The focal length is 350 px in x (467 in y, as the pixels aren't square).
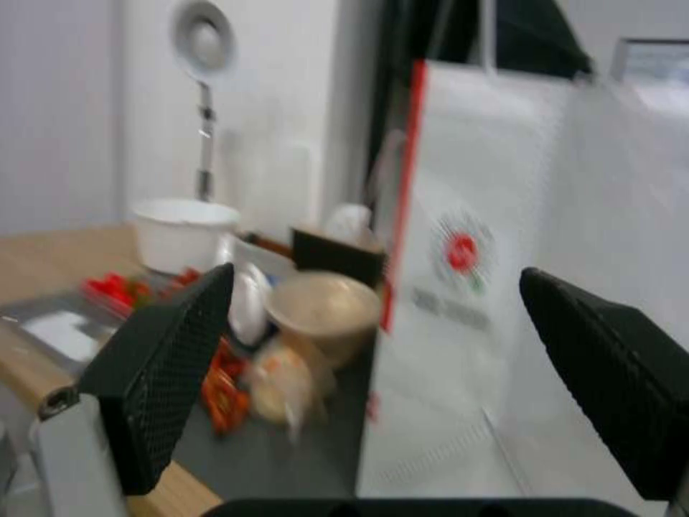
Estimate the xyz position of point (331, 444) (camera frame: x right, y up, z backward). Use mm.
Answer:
(-14, -145, -359)

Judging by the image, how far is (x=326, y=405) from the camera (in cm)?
41.4

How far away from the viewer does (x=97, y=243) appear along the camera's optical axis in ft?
2.600

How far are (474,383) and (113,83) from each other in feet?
4.621

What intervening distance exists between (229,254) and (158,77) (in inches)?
32.76

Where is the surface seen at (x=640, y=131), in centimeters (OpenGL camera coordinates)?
(16.0, 5.1, -18.7)

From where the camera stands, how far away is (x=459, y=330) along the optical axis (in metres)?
0.248

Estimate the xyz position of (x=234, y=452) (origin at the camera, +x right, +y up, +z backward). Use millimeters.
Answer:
(-106, -139, -332)

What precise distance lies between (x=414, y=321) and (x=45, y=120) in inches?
51.86

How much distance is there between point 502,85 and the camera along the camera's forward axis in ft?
0.736

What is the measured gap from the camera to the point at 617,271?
0.195 meters

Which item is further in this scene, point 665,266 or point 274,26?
point 274,26

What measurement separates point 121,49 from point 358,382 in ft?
4.155

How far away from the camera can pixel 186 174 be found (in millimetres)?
1166

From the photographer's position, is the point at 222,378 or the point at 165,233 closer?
the point at 222,378

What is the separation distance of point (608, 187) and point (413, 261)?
0.121 meters

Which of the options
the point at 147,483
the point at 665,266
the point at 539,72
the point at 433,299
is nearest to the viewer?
the point at 147,483

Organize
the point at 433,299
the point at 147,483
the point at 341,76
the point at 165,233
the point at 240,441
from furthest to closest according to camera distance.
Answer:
1. the point at 341,76
2. the point at 165,233
3. the point at 240,441
4. the point at 433,299
5. the point at 147,483

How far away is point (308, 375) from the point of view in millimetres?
378

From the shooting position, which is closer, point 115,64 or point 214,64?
point 214,64

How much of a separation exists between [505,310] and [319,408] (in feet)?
0.738

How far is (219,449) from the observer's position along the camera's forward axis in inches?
13.09

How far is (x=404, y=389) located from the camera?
26.9 cm
